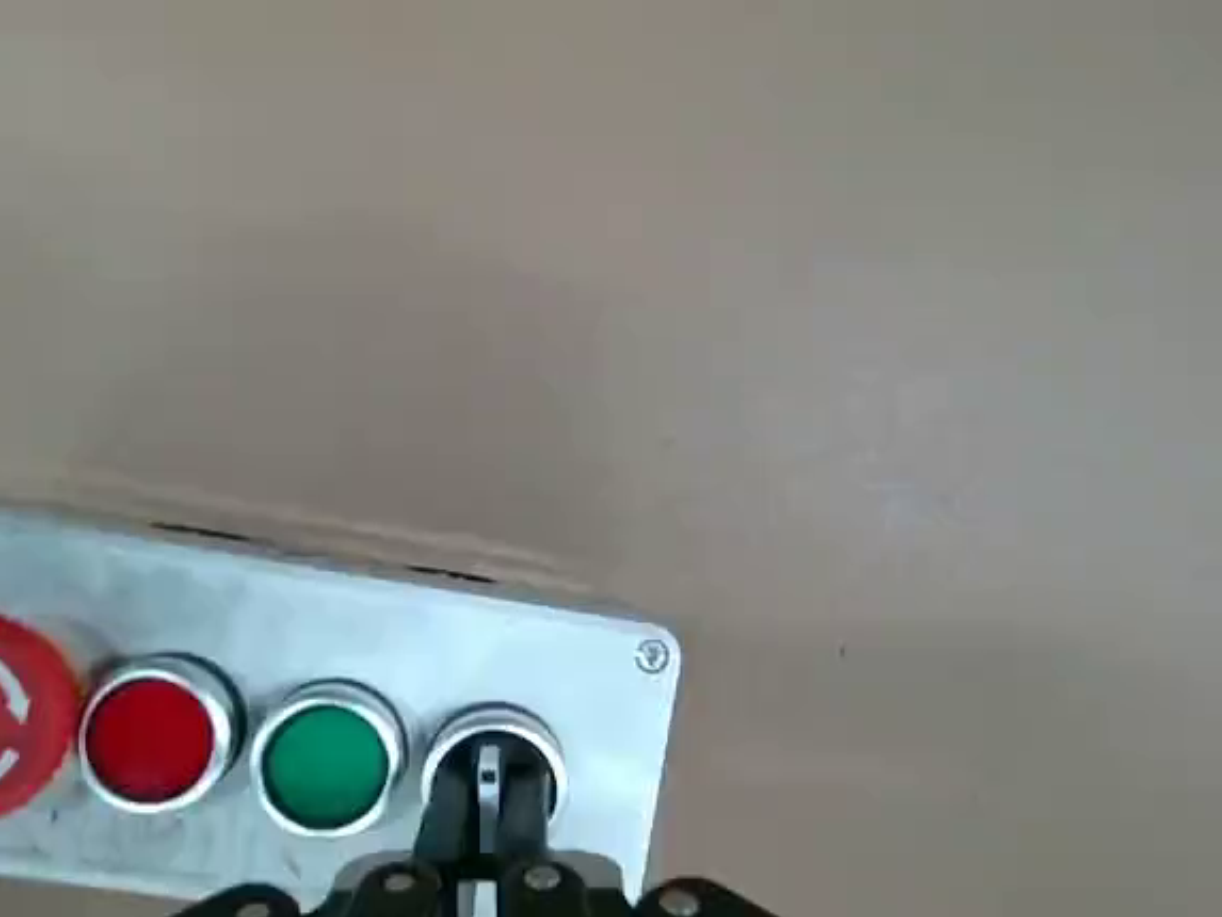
Which vertical rule-of-thirds line is the green button located at 323,766 farther from: left or right? Return JSON. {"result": "right"}
With sorted(objs, key=lambda o: -o.x), would the green button located at 323,766 appear after or before a detection at the image's centre column? Return JSON. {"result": "after"}
